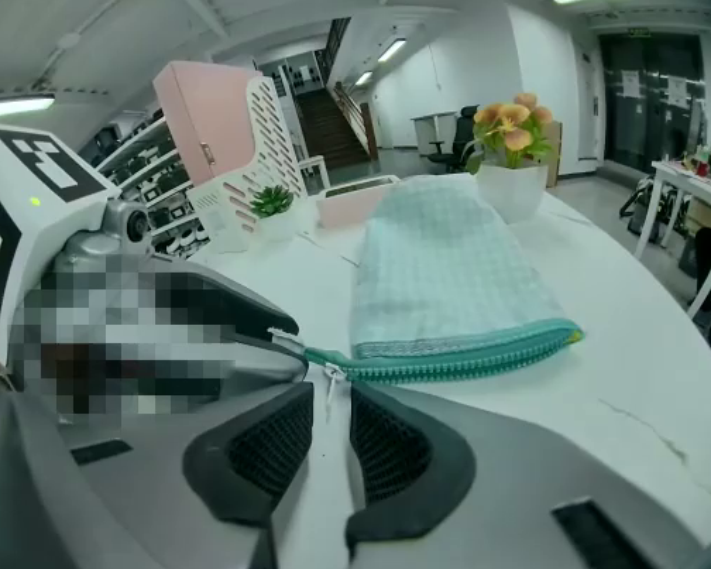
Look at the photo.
### Please verify whether the lens is less than 7 centimetres from the pouch located at (450, 273). Yes or no?
no

### how far away is pixel (359, 297) from the pouch located at (450, 273)
Answer in cm. Round it.
7 centimetres

### Compute the norm of the vector from pixel (430, 216) to pixel (409, 84). Answer in cm. Round it.
475 centimetres

